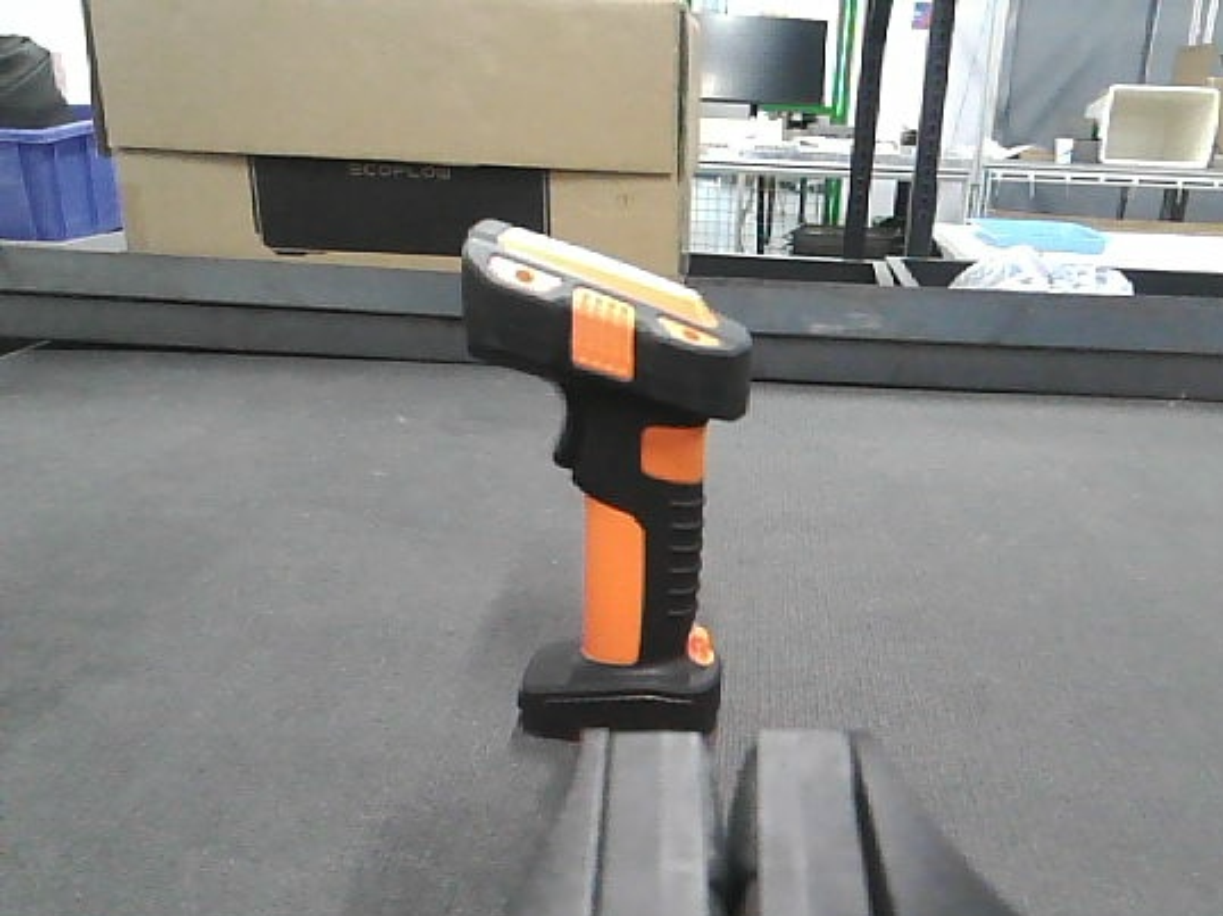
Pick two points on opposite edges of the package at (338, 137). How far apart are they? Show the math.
True span ≈ 50.0 cm
Endpoints: (107, 137), (694, 137)
Span in the image = 694 − 107 = 587 px
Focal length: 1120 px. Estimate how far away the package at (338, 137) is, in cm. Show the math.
Depth = focal length × true span / span in the image = 1120 × 50.0 / 587 = 95.4 cm
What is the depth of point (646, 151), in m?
0.968
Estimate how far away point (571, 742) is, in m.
0.427
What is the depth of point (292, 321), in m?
0.993
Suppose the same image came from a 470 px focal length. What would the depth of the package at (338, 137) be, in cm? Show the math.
Depth = focal length × true span / span in the image = 470 × 50.0 / 587 = 40.0 cm
